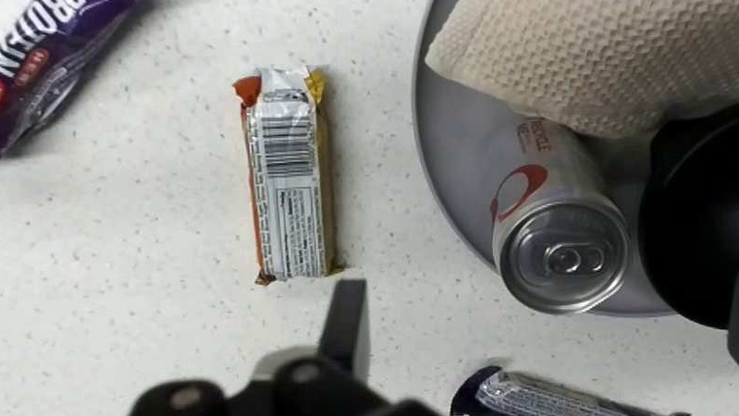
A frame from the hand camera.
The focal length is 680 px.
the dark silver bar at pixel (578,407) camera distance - 41.9cm
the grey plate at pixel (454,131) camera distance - 35.8cm
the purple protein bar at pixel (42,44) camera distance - 33.1cm
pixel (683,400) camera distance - 42.4cm
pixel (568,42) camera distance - 28.4cm
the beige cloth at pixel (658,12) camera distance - 26.9cm
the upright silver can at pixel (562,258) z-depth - 27.9cm
